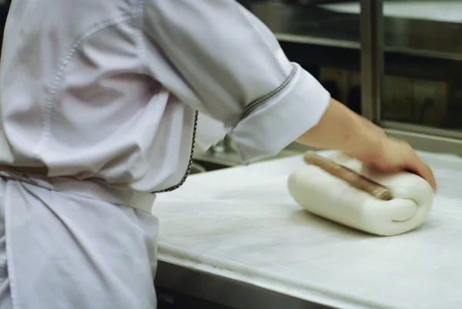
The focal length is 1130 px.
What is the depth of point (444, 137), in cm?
305.8
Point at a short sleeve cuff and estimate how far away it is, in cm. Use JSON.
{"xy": [280, 116], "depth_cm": 202.1}
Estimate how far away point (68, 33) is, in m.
1.96
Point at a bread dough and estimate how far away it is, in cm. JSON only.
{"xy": [359, 201], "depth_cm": 236.7}
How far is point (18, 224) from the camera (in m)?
1.99
